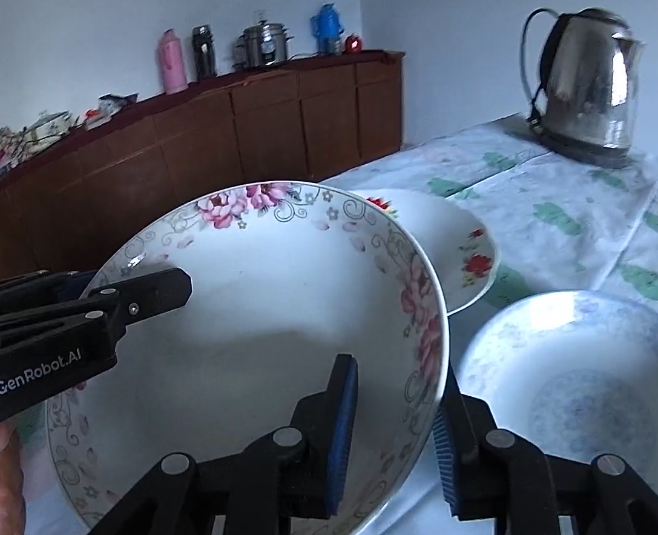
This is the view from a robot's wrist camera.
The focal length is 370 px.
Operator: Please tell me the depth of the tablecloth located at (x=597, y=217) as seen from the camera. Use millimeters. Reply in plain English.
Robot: 314 millimetres.
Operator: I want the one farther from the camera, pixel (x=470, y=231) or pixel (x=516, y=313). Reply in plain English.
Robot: Pixel (x=470, y=231), by depth.
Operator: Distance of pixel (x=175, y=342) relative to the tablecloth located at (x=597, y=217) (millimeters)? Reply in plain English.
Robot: I'd say 394 millimetres.
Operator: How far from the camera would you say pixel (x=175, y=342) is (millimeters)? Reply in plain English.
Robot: About 170 millimetres.
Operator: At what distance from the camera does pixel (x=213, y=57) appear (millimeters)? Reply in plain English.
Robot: About 1684 millimetres.
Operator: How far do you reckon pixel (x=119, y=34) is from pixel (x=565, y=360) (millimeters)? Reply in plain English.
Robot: 2197 millimetres or so.
